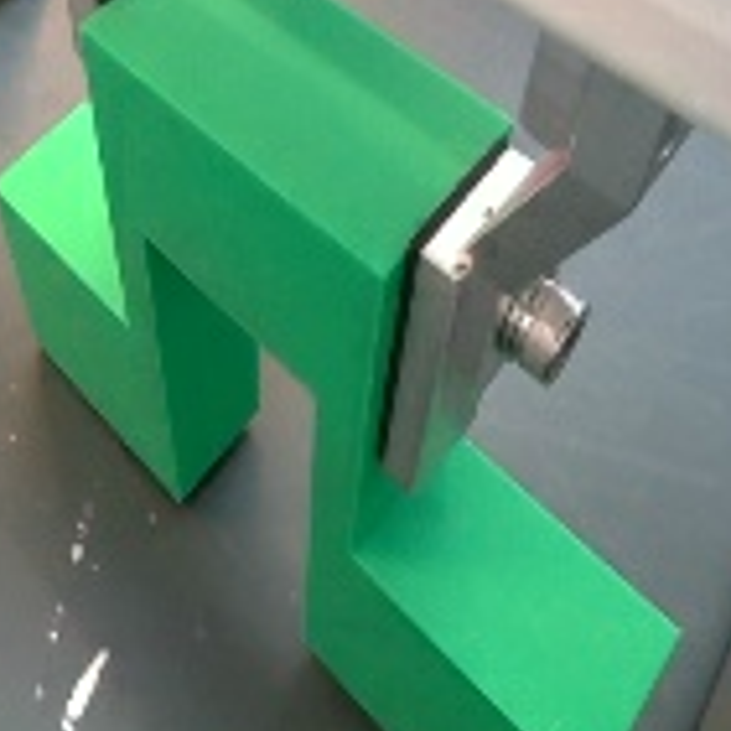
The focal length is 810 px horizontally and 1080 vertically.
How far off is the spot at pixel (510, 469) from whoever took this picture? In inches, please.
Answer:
8.9 inches
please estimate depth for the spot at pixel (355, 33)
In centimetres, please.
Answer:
13.2 centimetres
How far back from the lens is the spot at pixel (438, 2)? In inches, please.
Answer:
12.2 inches
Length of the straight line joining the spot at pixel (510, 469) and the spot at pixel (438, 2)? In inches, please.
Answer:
5.8 inches
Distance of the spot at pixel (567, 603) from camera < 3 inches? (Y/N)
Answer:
N
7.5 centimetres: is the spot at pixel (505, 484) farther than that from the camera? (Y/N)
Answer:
Y
